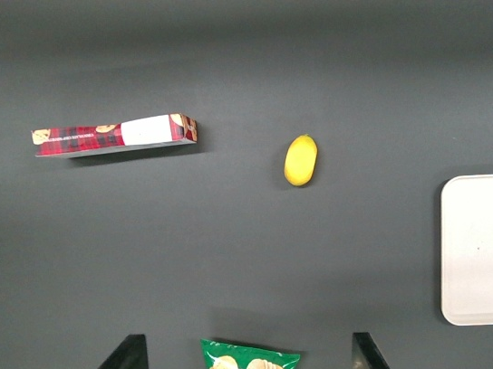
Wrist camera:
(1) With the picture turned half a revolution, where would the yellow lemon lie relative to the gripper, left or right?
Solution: left
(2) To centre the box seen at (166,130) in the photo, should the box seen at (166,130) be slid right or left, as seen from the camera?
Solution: right
